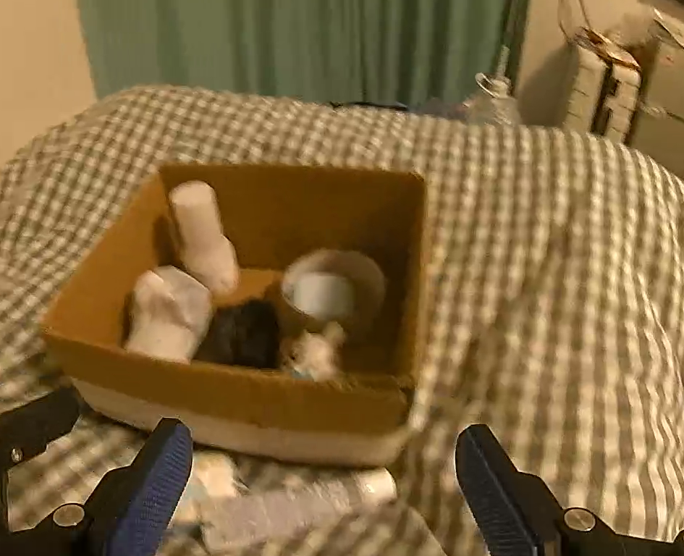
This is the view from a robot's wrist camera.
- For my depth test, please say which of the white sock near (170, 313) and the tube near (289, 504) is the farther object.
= white sock
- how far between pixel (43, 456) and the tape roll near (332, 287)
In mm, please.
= 250
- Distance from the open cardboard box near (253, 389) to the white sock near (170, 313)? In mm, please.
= 112
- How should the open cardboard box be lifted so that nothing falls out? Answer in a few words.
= Keep it level and upright
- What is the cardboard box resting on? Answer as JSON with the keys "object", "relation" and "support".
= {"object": "cardboard box", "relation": "on", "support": "checked bedcover"}
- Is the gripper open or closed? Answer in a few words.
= Open
